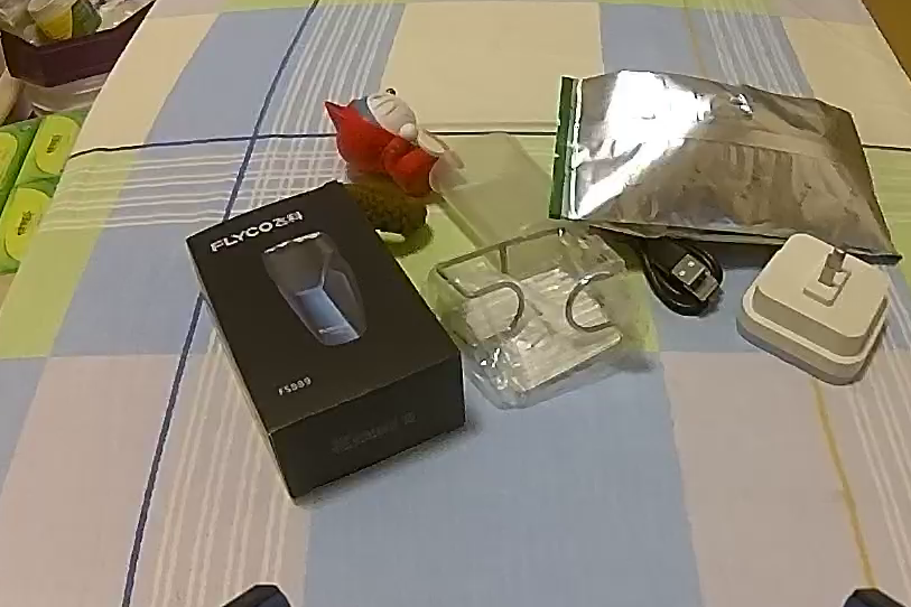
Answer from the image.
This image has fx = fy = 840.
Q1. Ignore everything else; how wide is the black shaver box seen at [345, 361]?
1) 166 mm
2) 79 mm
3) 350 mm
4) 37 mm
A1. 2

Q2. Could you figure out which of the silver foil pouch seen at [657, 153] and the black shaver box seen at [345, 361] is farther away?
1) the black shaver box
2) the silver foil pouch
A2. 2

